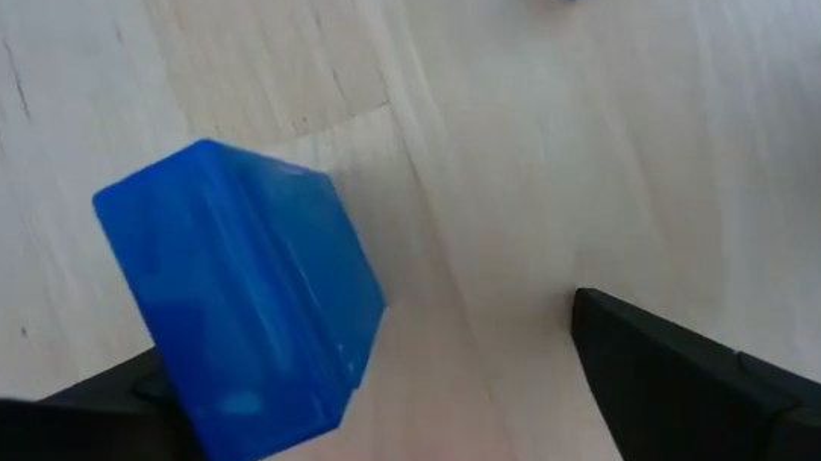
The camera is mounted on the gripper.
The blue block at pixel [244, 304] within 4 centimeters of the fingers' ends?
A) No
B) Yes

A) No

